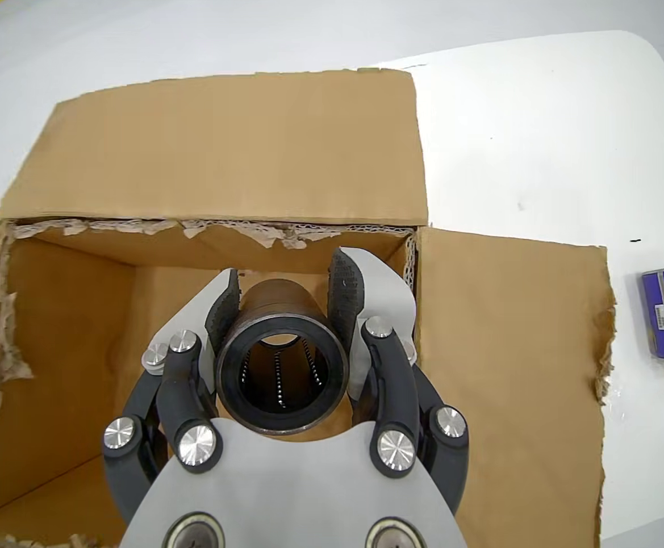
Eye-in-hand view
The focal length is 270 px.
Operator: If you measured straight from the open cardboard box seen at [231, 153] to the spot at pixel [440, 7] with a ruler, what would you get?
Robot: 64.7 in.
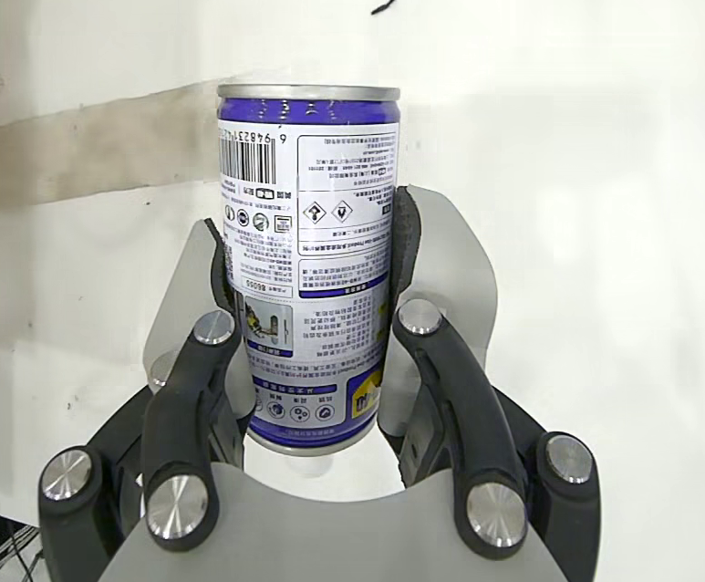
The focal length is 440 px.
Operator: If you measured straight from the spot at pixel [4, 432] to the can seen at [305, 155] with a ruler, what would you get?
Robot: 12.0 in.
